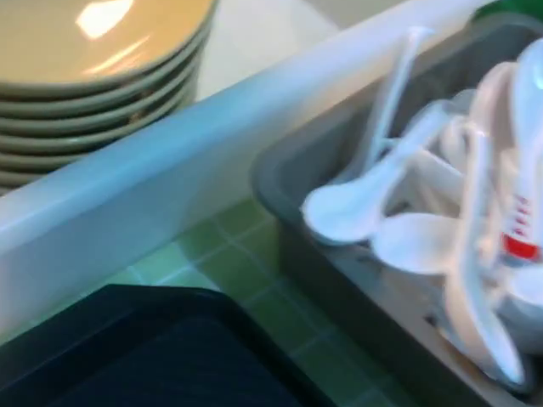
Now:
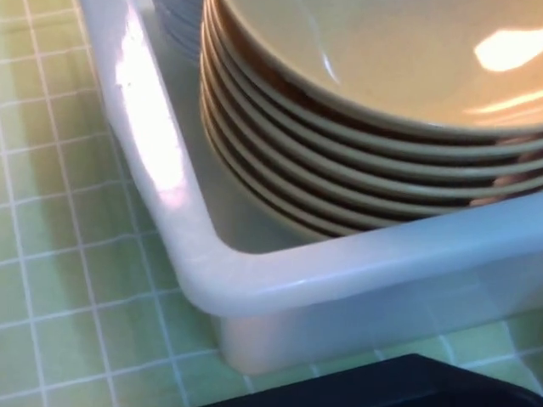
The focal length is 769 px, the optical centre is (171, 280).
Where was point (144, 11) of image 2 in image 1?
out of view
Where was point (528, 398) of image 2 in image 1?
[207, 295]
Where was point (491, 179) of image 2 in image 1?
[127, 118]
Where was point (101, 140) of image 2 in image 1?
out of view
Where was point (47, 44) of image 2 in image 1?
out of view
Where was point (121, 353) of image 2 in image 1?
out of view
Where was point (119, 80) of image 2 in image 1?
out of view
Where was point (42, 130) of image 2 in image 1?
out of view
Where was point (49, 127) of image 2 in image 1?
out of view
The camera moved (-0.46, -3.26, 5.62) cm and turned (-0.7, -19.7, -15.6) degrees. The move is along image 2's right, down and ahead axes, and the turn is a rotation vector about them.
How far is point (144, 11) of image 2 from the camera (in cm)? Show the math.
In image 1: out of view, so can't triangulate
Estimated depth ≈ 57.8 cm
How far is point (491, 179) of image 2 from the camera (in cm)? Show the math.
In image 1: (127, 118)
Lens distortion: small
Corrected for the turn = (127, 118) rotated by (0.7, 19.7, 15.6) degrees = (445, 131)
Shift in y = 131 - 179 = -48 px
Pixels from centre = 131 - 280 = -149 px
Depth = (focal length · move down - pixels from centre · move ahead) / shift = (769 · (-3.26) - (-149) · 5.62) / (-48) = (-2506.94 - (-837.38)) / (-48) = -1669.56 / (-48) = 34.8 cm
